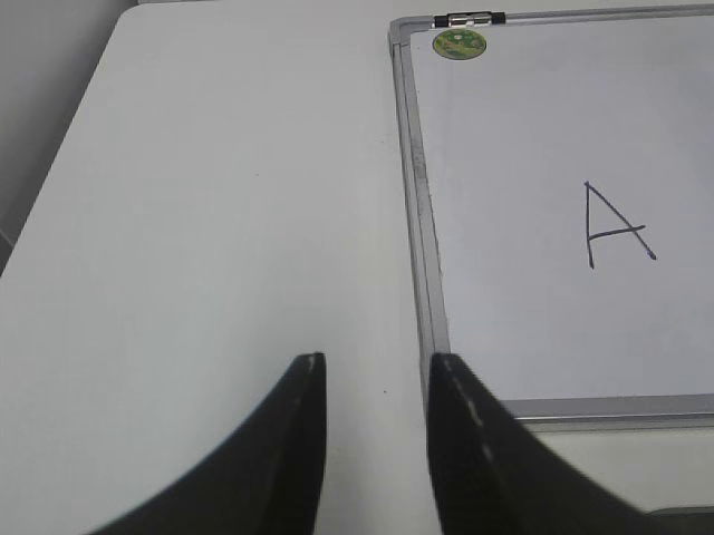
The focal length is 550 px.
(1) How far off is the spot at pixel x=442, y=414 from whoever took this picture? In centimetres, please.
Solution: Somewhere near 9.9 centimetres.
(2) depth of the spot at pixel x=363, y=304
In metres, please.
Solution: 0.399 metres or so.
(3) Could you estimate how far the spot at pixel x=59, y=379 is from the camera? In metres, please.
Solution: Close to 0.376 metres.
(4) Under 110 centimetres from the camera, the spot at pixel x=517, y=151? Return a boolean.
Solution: true
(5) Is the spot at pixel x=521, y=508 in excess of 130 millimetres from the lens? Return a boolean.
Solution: false
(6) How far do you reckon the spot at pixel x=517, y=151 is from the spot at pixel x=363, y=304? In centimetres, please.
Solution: About 20.6 centimetres, straight-line.
